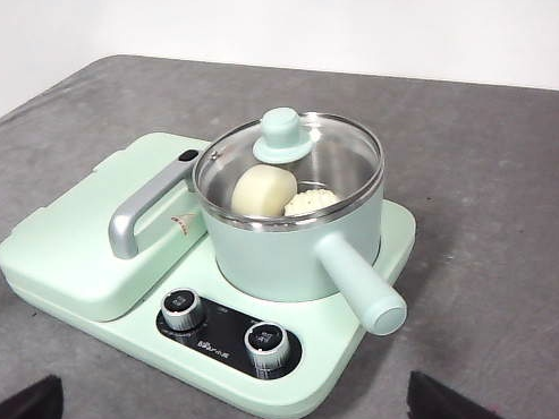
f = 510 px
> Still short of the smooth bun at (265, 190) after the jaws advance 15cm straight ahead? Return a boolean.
True
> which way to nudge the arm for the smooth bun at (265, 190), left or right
Right
